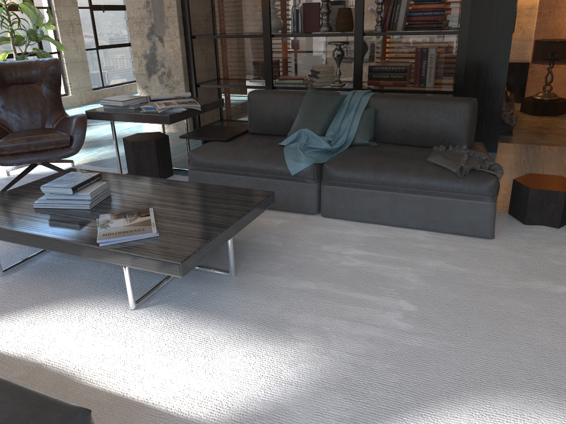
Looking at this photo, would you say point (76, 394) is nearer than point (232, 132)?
Yes

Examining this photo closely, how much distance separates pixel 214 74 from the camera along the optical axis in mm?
5938

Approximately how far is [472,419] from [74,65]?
7.76m

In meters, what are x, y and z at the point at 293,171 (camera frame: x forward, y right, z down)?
(3.12, 0.07, -0.25)

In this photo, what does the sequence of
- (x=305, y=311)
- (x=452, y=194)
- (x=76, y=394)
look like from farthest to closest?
(x=452, y=194), (x=305, y=311), (x=76, y=394)

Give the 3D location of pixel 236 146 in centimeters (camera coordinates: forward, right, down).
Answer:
(341, -32, -46)

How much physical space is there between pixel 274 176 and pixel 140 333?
147 centimetres

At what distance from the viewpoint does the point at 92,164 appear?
453cm

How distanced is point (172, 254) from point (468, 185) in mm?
1674

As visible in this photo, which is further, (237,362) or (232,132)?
(232,132)

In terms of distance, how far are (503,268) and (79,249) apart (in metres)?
2.03

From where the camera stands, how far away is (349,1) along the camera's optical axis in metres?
5.08

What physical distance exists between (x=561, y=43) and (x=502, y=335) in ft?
24.2

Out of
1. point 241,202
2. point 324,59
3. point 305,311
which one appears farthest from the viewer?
point 324,59

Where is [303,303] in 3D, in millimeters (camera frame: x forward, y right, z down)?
(2211, 94, 415)

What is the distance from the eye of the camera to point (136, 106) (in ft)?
12.7

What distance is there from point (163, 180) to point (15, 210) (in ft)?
2.63

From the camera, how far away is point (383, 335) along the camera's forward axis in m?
1.97

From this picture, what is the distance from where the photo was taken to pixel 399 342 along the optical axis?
193 cm

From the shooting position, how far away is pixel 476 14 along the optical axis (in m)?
4.12

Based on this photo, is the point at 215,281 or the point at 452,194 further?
the point at 452,194

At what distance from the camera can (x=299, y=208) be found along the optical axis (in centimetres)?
319

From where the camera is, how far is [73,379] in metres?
1.79
